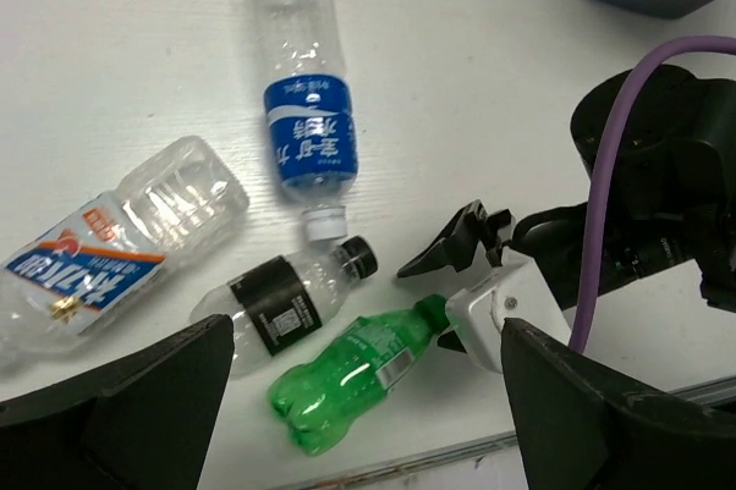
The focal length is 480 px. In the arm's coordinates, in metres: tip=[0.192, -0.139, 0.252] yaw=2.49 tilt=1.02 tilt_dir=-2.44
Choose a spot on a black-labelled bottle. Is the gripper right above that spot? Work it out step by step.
Black-labelled bottle: pixel (291, 293)
Where the gripper would land: (285, 323)
Error right in the image ~ 0.003 m
Error up in the image ~ 0.020 m
Image right, in the arm's axes = (cos(yaw), sin(yaw)) = (cos(2.49), sin(2.49)) = (-0.795, 0.606)
Image up, in the arm's axes = (-sin(yaw), cos(yaw)) = (-0.606, -0.795)
Move = error right * image right + error up * image up = 0.003 * (-0.795, 0.606) + 0.020 * (-0.606, -0.795) = (-0.015, -0.014) m
Target = tip + move = (0.192, -0.139) + (-0.015, -0.014) = (0.177, -0.153) m
Distance to move = sqrt((-0.015)**2 + (-0.014)**2) = 0.021 m
Lined up (within 0.02 m)? 0.021 >= 0.02, so no
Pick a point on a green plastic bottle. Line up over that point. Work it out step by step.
Green plastic bottle: pixel (319, 397)
Where the gripper would land: (285, 323)
Error right in the image ~ 0.023 m
Error up in the image ~ -0.050 m
Image right, in the arm's axes = (cos(yaw), sin(yaw)) = (cos(2.49), sin(2.49)) = (-0.795, 0.606)
Image up, in the arm's axes = (-sin(yaw), cos(yaw)) = (-0.606, -0.795)
Move = error right * image right + error up * image up = 0.023 * (-0.795, 0.606) + (-0.050) * (-0.606, -0.795) = (0.012, 0.054) m
Target = tip + move = (0.192, -0.139) + (0.012, 0.054) = (0.204, -0.085) m
Distance to move = sqrt(0.012**2 + 0.054**2) = 0.055 m
Lined up before the move (within 0.02 m)? 0.055 >= 0.02, so no
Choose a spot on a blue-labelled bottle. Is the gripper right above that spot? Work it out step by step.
Blue-labelled bottle: pixel (306, 97)
Where the gripper would land: (285, 323)
Error right in the image ~ 0.009 m
Error up in the image ~ 0.155 m
Image right, in the arm's axes = (cos(yaw), sin(yaw)) = (cos(2.49), sin(2.49)) = (-0.795, 0.606)
Image up, in the arm's axes = (-sin(yaw), cos(yaw)) = (-0.606, -0.795)
Move = error right * image right + error up * image up = 0.009 * (-0.795, 0.606) + 0.155 * (-0.606, -0.795) = (-0.101, -0.118) m
Target = tip + move = (0.192, -0.139) + (-0.101, -0.118) = (0.091, -0.257) m
Distance to move = sqrt((-0.101)**2 + (-0.118)**2) = 0.155 m
Lined up (within 0.02 m)? 0.155 >= 0.02, so no
